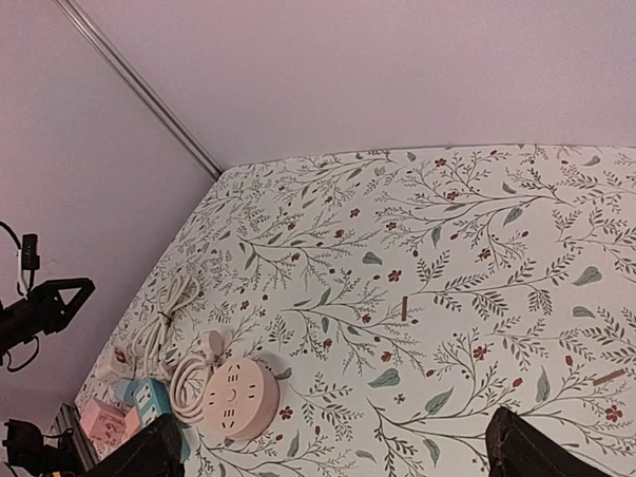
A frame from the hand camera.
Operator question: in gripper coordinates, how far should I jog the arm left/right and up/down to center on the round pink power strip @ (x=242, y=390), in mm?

The gripper should go 101 millimeters left and 221 millimeters down.

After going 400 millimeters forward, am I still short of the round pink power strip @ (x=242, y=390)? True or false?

False.

